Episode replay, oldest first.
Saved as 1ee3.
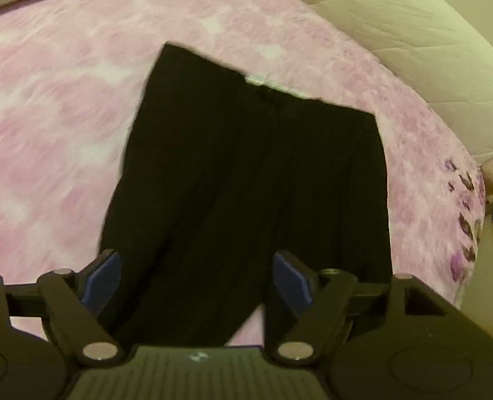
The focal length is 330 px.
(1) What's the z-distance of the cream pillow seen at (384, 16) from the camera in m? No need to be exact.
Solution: about 0.76 m
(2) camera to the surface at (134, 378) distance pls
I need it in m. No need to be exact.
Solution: about 0.05 m
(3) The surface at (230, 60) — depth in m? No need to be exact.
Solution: about 0.57 m
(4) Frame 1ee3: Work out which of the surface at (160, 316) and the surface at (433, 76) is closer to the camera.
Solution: the surface at (160, 316)
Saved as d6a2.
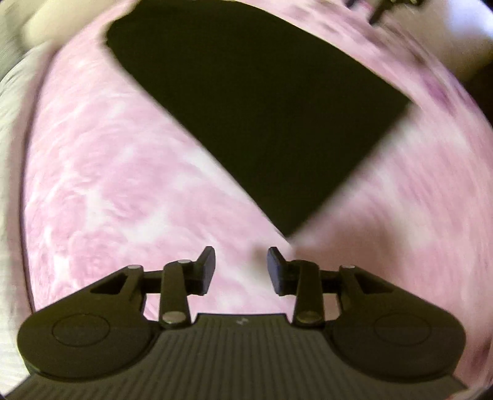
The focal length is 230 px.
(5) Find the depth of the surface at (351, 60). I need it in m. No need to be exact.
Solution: about 0.26 m
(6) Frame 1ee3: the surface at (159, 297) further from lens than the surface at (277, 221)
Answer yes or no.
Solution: no
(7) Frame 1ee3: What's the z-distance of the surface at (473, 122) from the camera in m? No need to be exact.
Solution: about 0.76 m
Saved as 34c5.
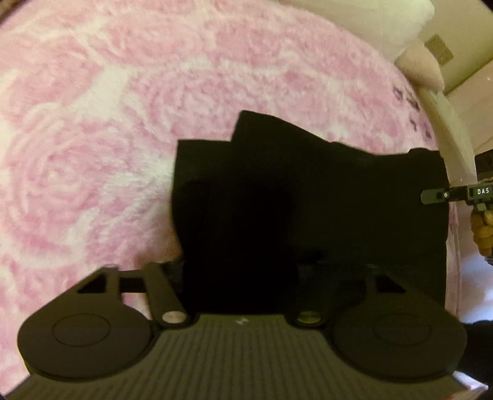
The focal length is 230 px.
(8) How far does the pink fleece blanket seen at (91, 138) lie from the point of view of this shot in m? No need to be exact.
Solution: about 0.15 m
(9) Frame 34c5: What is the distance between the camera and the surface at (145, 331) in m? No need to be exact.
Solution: about 0.05 m
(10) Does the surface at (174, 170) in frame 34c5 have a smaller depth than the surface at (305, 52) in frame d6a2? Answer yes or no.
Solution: yes
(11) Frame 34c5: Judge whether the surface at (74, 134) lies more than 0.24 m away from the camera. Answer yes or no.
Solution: no
